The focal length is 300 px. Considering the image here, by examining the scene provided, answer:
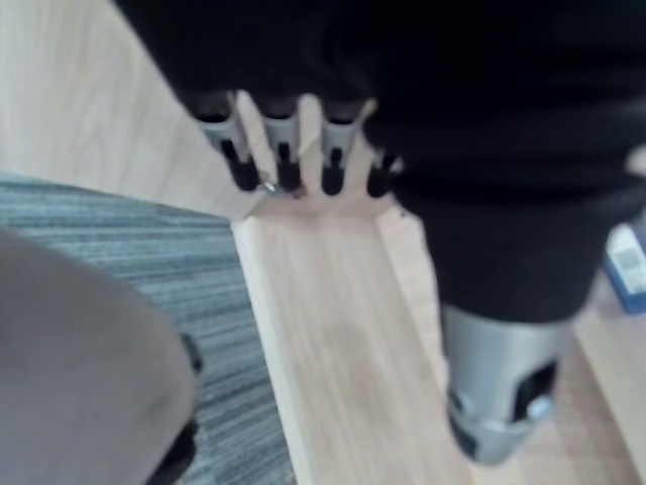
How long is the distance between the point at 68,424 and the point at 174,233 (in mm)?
474

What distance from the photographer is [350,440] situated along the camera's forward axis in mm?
477

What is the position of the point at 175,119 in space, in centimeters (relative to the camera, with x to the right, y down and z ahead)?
(-15.6, -12.8, 30.6)

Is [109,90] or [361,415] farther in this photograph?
[361,415]

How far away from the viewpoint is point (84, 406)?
6.7 centimetres

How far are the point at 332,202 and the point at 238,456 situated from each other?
1.388 ft

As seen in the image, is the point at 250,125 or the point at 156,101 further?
the point at 250,125

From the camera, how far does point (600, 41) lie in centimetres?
3.4

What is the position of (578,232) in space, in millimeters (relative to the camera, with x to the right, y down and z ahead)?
(30, -2, 37)

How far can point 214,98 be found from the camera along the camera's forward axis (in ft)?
0.30

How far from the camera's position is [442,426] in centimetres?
60.0

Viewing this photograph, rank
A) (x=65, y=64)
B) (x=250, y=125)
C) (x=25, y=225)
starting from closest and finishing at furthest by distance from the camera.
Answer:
(x=65, y=64)
(x=250, y=125)
(x=25, y=225)

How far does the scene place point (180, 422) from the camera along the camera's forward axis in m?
0.10

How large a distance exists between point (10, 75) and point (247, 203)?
27.8cm

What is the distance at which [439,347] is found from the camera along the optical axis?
2.100 feet

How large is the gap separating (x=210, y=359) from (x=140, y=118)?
331 mm

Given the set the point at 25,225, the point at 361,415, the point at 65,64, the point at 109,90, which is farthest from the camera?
the point at 361,415

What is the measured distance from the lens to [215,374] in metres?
0.45

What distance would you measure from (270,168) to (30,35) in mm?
238

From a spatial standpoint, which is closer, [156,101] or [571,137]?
[571,137]

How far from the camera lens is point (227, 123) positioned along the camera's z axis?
0.11 metres

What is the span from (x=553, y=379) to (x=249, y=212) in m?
0.50

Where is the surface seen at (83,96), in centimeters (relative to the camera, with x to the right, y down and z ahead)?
(-21.9, -13.3, 26.9)
